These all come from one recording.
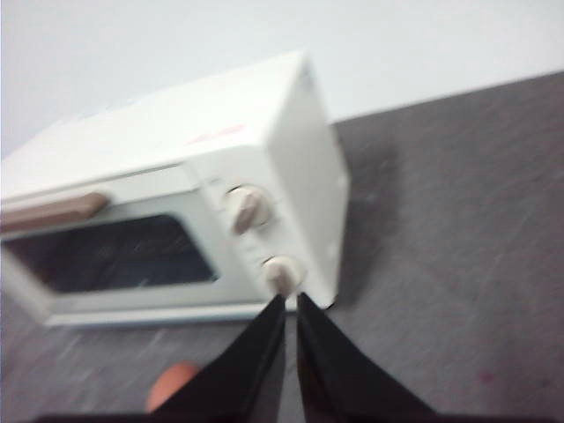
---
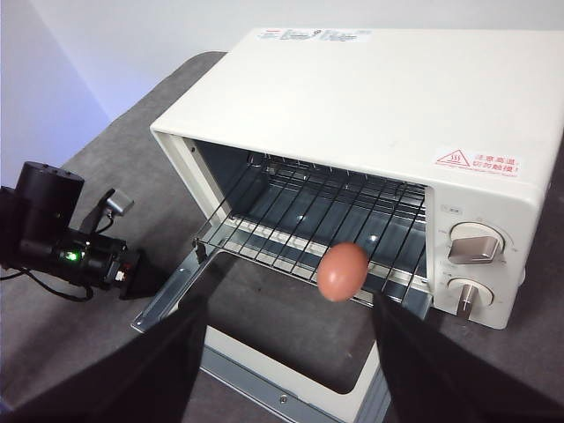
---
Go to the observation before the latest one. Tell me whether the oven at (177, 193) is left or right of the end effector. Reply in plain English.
Left, I think.

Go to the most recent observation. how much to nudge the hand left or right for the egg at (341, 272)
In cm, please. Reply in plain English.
About 4.8 centimeters right.

